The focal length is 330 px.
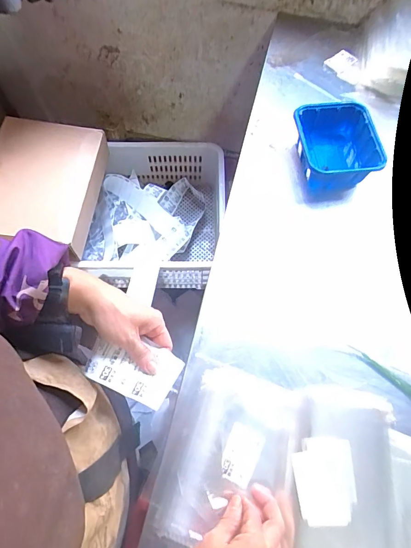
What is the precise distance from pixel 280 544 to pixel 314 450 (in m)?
0.10

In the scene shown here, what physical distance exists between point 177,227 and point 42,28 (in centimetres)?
69.2

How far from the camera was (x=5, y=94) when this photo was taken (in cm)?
122.1

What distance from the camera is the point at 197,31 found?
821mm

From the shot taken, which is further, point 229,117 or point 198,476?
point 229,117

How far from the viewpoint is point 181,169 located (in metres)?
1.09

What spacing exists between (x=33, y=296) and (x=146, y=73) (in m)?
0.90

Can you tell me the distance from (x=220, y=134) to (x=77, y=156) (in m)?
0.47

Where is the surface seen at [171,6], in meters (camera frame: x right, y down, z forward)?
(-0.078, -0.621, 0.775)

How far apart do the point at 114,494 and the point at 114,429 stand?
0.244 ft

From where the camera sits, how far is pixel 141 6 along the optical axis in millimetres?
800

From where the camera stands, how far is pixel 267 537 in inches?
13.04

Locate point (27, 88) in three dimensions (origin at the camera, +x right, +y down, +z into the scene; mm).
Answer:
(-631, -657, 1188)

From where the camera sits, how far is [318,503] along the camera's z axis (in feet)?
1.16

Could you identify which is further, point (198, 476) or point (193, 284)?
point (193, 284)

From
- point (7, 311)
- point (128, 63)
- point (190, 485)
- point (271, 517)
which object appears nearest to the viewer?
point (7, 311)

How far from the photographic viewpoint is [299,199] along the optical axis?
54.2cm

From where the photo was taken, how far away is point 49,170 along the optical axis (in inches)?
33.53

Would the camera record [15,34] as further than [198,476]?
Yes

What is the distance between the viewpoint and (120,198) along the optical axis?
1.11 meters

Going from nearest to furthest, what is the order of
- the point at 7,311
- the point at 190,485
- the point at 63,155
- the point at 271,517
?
1. the point at 7,311
2. the point at 271,517
3. the point at 190,485
4. the point at 63,155

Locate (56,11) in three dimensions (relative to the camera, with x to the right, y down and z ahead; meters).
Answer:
(-0.391, -0.689, 0.879)

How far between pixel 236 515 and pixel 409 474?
0.21m
